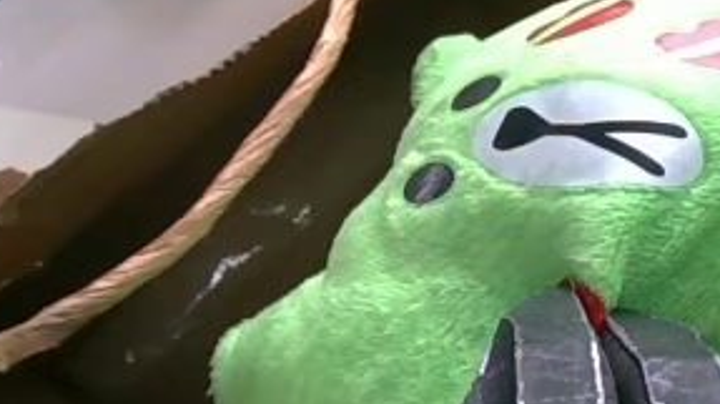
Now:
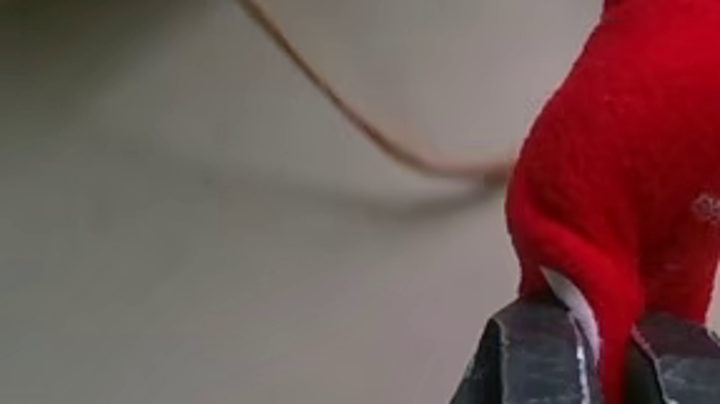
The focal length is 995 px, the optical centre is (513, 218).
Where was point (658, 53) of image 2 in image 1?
moved
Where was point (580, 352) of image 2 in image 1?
on the gripper
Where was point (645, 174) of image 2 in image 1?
moved
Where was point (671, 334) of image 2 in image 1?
on the gripper
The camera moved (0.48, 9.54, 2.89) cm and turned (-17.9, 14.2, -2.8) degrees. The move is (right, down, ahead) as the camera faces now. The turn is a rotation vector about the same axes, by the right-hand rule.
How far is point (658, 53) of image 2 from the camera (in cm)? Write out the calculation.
Match in image 1: it moved, so can't triangulate
Estimated depth ~ 9.8 cm
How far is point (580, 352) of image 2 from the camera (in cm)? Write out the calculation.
Match in image 1: it moves with the camera, so can't triangulate
Estimated depth ~ 7.7 cm
